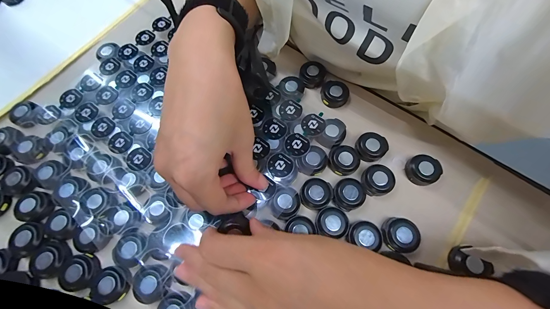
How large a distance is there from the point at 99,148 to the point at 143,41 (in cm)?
14.0

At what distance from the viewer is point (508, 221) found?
0.783ft

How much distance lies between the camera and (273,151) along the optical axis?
24.0cm

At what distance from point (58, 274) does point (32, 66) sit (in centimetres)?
36.4

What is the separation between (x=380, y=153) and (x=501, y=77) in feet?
0.338

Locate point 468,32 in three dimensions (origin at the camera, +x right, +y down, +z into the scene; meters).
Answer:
(0.112, -0.071, 0.139)

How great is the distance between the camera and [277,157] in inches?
9.33

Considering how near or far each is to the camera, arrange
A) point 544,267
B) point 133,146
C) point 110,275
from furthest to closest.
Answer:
point 133,146, point 110,275, point 544,267

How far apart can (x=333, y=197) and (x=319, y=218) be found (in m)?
0.024

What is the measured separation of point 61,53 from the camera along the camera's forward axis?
0.412m

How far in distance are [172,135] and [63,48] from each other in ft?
1.406

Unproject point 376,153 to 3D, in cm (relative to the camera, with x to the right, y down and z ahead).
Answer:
(10.1, -0.1, 23.9)

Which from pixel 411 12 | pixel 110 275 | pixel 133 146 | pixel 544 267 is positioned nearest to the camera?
pixel 544 267

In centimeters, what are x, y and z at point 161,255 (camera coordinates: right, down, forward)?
(-10.0, 8.9, 21.0)

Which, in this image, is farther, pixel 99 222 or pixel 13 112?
pixel 13 112

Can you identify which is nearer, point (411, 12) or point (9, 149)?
point (411, 12)

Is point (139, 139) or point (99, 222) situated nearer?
point (99, 222)

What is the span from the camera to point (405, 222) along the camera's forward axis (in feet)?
0.697

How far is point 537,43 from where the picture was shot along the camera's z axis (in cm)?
14.5

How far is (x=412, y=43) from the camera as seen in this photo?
16.3 centimetres

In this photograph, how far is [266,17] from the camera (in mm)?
226

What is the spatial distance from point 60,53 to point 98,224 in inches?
14.49

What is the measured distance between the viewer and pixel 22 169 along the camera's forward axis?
0.785ft
